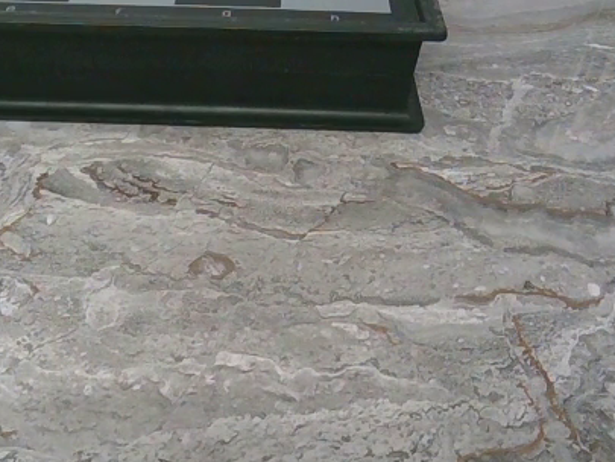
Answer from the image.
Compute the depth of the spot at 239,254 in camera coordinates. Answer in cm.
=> It's 19.7cm away.
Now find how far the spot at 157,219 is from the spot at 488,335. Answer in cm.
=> About 11.5cm.
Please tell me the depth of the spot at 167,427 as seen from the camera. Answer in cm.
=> 15.4cm from the camera.
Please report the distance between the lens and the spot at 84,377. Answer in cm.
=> The depth is 16.2cm.
